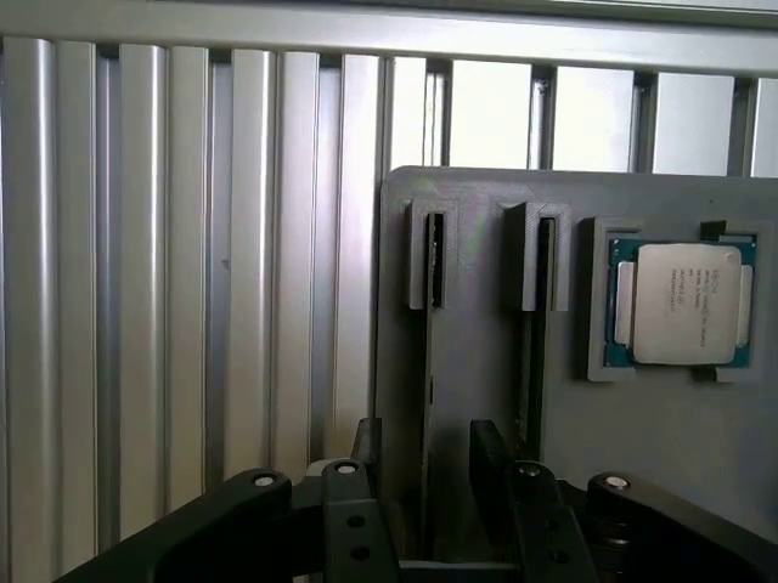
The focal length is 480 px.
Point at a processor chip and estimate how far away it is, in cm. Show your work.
Position in the image: (687, 282)
Edge pixels: (684, 365), (689, 243)
Size in the image = sqrt((689 - 684)^2 + (365 - 243)^2) = 122 px
Physical size: about 4.2 cm
Depth = focal length * physical size / size in the image = 480 * 4.2 / 122 = 16.5 cm
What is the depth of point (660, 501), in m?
0.09
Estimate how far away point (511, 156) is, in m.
0.18
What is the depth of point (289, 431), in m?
0.18
